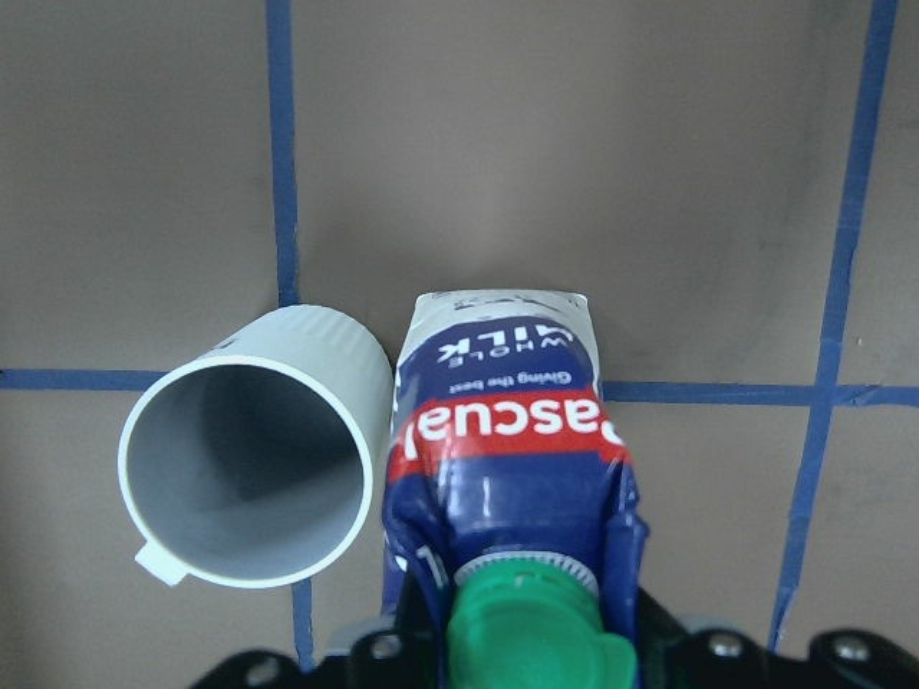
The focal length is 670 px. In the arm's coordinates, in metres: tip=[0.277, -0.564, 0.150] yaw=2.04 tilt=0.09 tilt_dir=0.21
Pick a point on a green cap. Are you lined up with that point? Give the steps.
Green cap: pixel (524, 630)
Where the gripper would land: (495, 403)
Gap right in the image ≈ 0.001 m
Gap up in the image ≈ 0.011 m (measured parallel to the ground, though from here the point appears below the landing spot)
Image right, in the arm's axes = (cos(yaw), sin(yaw)) = (cos(2.04), sin(2.04)) = (-0.452, 0.892)
Image up, in the arm's axes = (-sin(yaw), cos(yaw)) = (-0.892, -0.452)
Move = gap right × image right + gap up × image up = 0.001 × (-0.452, 0.892) + 0.011 × (-0.892, -0.452) = (-0.010, -0.004) m
Target = tip + move = (0.277, -0.564) + (-0.010, -0.004) = (0.267, -0.568) m
Distance to move = √((-0.010)² + (-0.004)²) = 0.011 m
Lined up (within 0.02 m)? 0.011 < 0.02, so yes
